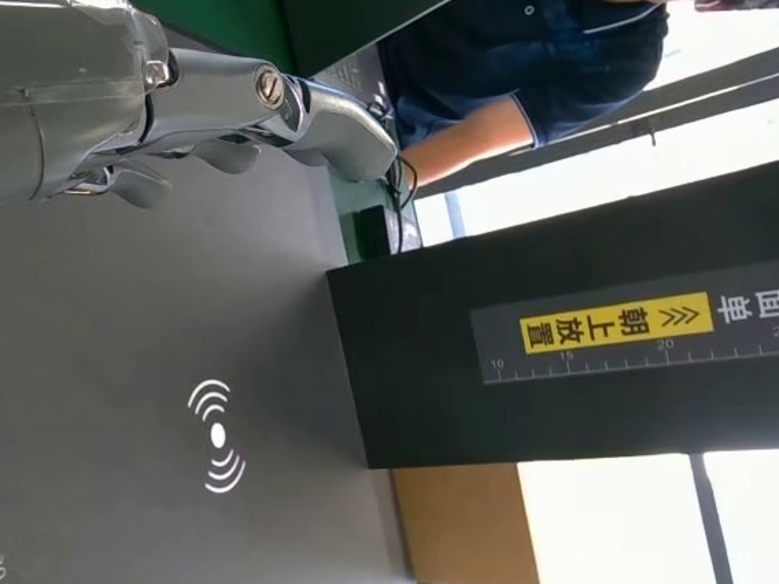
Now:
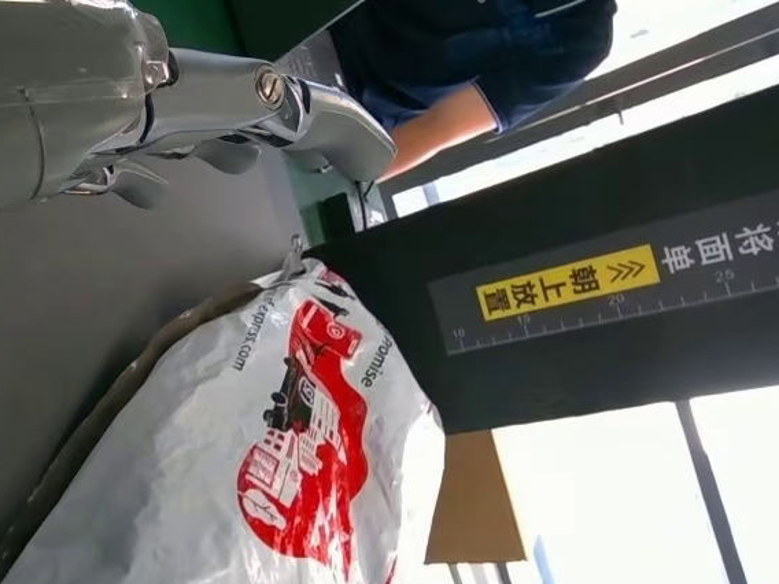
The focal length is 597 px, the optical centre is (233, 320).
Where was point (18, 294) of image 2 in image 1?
[74, 303]
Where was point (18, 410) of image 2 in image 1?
[69, 423]
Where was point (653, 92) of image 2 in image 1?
[687, 116]
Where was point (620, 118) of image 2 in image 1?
[652, 139]
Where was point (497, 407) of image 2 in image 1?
[530, 441]
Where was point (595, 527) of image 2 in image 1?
[590, 547]
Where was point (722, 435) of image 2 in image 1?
[726, 466]
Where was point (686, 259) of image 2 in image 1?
[743, 310]
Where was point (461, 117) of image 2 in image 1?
[497, 129]
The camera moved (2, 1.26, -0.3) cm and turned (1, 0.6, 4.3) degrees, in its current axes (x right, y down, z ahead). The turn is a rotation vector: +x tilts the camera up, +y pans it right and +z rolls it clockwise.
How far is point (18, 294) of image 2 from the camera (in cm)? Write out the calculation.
Same point in image 1: (74, 303)
Lens distortion: small
Corrected for the turn = (74, 303) rotated by (-1, -0.6, -4.3) degrees = (67, 326)
Parallax in x = 67 - 18 = 49 px
Pixels from centre = 67 - 233 = -166 px
Depth = (focal length * move right - pixels from centre * move ahead) / parallax = (597 * 2 - (-166) * (-0.3)) / 49 = (1194 - 49.8) / 49 = 1144.2 / 49 = 23.4 cm
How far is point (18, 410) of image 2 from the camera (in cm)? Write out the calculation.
Same point in image 1: (69, 423)
Lens distortion: small
Corrected for the turn = (69, 423) rotated by (-1, -0.6, -4.3) degrees = (70, 446)
Parallax in x = 70 - 18 = 52 px
Pixels from centre = 70 - 233 = -163 px
Depth = (focal length * move right - pixels from centre * move ahead) / parallax = (597 * 2 - (-163) * (-0.3)) / 52 = (1194 - 48.9) / 52 = 1145.1 / 52 = 22.0 cm
